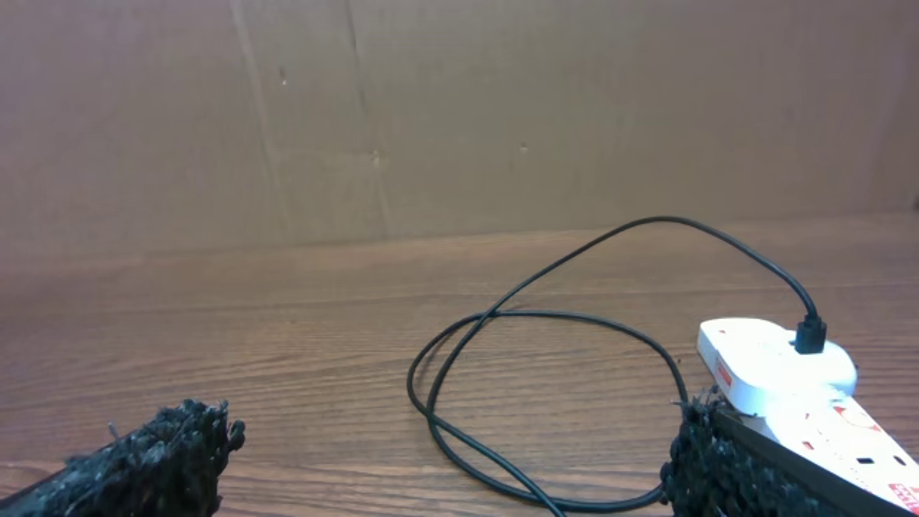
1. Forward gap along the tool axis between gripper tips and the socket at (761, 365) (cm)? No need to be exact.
16 centimetres.
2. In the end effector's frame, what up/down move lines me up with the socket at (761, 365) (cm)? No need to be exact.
Down 11 centimetres.
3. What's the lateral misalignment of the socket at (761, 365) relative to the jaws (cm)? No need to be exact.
Right 19 centimetres.
